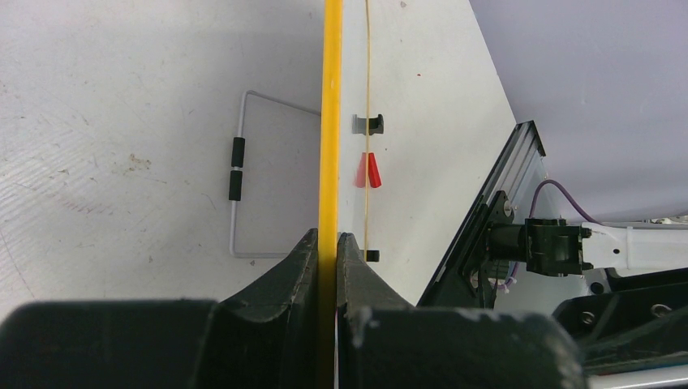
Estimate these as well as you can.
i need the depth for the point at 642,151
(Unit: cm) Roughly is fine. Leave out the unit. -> 66
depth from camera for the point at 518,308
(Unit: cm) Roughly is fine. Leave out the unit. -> 67
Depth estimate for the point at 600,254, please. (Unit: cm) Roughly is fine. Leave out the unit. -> 46
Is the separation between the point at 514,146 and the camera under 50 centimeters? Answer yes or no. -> No.
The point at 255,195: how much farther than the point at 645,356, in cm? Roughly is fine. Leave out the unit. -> 20
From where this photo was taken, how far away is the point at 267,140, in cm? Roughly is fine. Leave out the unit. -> 34
